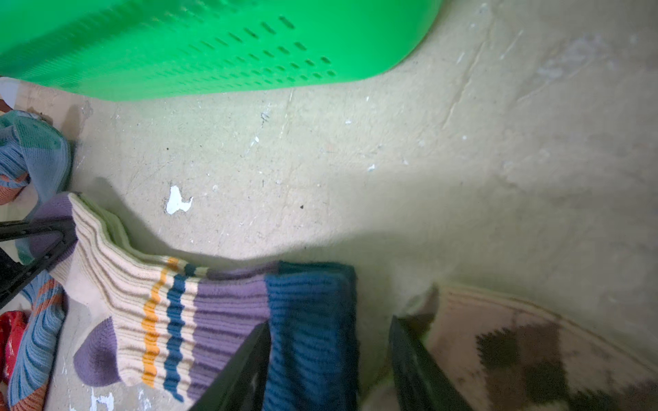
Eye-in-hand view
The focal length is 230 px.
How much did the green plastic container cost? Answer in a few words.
Can't tell from the photo.
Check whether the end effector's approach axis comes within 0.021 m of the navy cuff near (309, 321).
yes
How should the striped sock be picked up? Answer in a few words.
Pinch the fabric gently.
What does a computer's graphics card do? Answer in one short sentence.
It renders images and video for display on a screen.
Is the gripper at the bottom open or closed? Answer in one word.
Open
